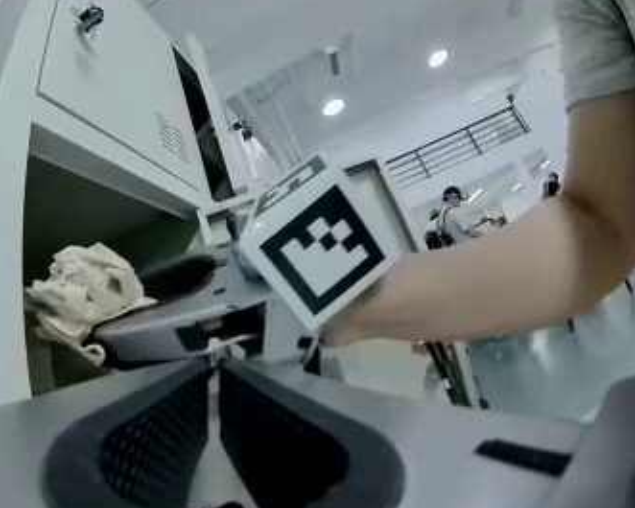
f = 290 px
Operator: Distance from camera to point (x=208, y=16) minus distance to point (x=112, y=60): what is it in centimeters? Just the number.
Robot: 105.8
Operator: Where along the depth axis is point (x=409, y=121), counting from the camera in centimeters? Just the number.
Robot: 551.7
Operator: As seen in the photo, which lies farther from the camera: point (x=313, y=259) or point (x=125, y=39)?
Robot: point (x=125, y=39)
Operator: From the viewpoint of this shot, is point (x=171, y=192) under 51 cm away?
Robot: Yes
Operator: Between point (x=208, y=16) and point (x=171, y=192), how far is it in centimeters? Just the number.
Robot: 171.9
Operator: Taking depth into account, what's the distance between point (x=119, y=75) and point (x=409, y=121) in centimeters? Just the number.
Robot: 612.1
Operator: depth from camera for point (x=119, y=75)
In centimeters, please. Just the number.
Robot: 24.3
